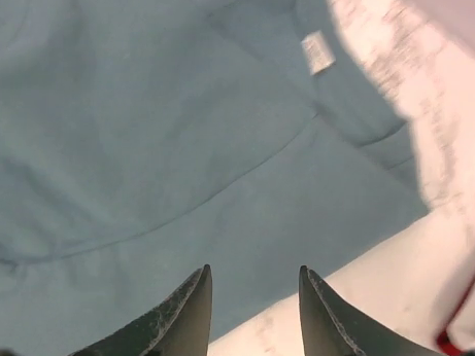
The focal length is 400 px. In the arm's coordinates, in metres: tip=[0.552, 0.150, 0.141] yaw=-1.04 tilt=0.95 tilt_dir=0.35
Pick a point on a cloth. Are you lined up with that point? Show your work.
Cloth: at (139, 131)
Going straight down, the gripper lands at: (211, 264)
Gap right in the image ~ -0.047 m
Gap up in the image ~ 0.087 m
Image right, in the arm's axes = (cos(yaw), sin(yaw)) = (cos(-1.04), sin(-1.04)) = (0.506, -0.862)
Image up, in the arm's axes = (-sin(yaw), cos(yaw)) = (0.862, 0.506)
Move = gap right * image right + gap up * image up = -0.047 * (0.506, -0.862) + 0.087 * (0.862, 0.506) = (0.051, 0.085) m
New position = tip + move = (0.552, 0.150) + (0.051, 0.085) = (0.603, 0.235) m
Distance to move = sqrt(0.051**2 + 0.085**2) = 0.099 m
Lined up (within 0.02 m)? 0.099 >= 0.02, so no
